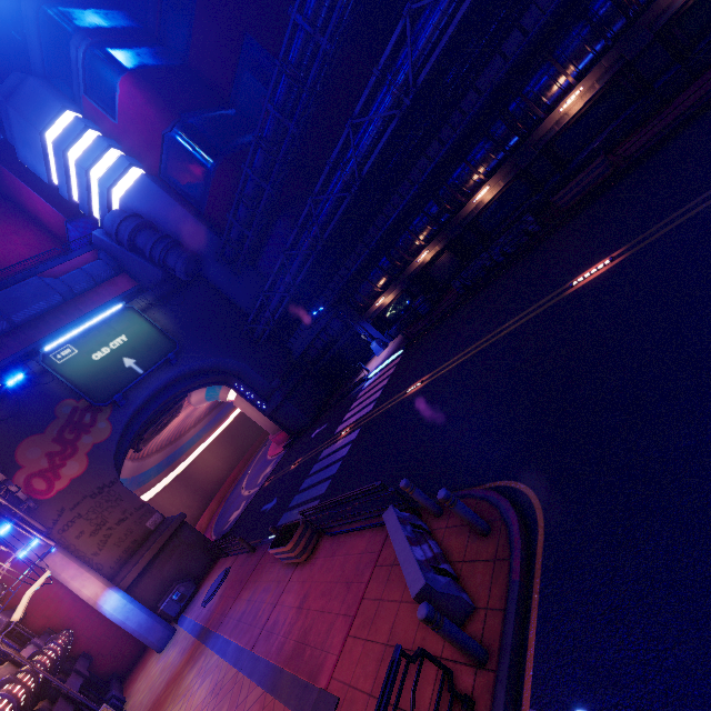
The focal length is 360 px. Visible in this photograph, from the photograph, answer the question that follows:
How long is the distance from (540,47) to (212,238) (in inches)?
1158

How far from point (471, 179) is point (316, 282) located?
48.4 ft

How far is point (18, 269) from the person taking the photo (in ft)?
121

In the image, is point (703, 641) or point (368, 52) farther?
point (368, 52)

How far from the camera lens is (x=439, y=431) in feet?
35.3

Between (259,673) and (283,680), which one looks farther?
(259,673)

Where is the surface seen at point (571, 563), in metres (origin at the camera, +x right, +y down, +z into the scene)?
(2.90, 2.79, 4.77)

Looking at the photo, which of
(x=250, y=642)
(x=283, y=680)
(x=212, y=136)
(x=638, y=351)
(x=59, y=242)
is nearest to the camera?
(x=638, y=351)

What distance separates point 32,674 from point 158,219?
110ft

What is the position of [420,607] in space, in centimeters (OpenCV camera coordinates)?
(84, 324, 458)

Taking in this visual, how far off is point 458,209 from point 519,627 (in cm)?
2079

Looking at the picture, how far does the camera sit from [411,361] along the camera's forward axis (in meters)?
19.5

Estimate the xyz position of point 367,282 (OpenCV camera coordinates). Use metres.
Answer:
(0.87, -5.42, 26.48)

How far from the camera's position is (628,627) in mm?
3807

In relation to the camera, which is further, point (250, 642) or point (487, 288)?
point (487, 288)

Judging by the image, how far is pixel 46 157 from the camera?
3497 centimetres

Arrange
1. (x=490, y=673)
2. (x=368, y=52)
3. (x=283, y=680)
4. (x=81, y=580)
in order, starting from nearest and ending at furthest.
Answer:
(x=490, y=673), (x=283, y=680), (x=81, y=580), (x=368, y=52)

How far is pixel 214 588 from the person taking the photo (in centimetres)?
1855

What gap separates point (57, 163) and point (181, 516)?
3559 cm

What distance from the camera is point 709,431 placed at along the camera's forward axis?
4.52 metres

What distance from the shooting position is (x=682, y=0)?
1266 cm

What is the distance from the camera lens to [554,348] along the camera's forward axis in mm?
8773

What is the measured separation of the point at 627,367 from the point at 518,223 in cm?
1244
